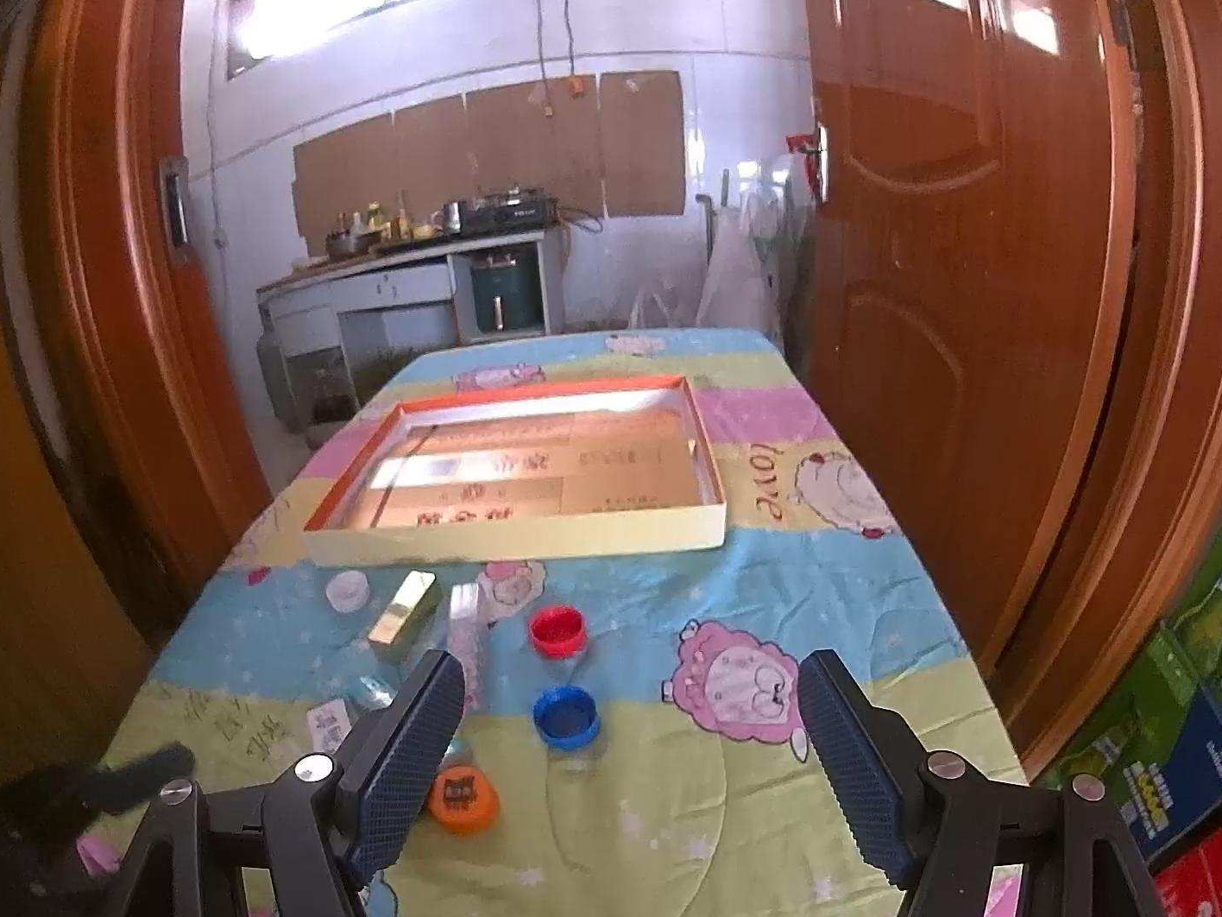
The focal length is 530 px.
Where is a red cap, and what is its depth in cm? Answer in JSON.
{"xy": [559, 629], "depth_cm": 28.9}
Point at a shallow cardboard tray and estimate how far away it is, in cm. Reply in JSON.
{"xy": [516, 543], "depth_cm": 33.6}
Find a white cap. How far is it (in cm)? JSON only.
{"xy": [347, 590], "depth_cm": 31.1}
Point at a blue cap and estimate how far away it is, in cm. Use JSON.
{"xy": [566, 716], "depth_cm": 24.2}
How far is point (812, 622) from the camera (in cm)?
28.6
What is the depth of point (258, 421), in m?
2.42
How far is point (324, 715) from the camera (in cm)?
23.1
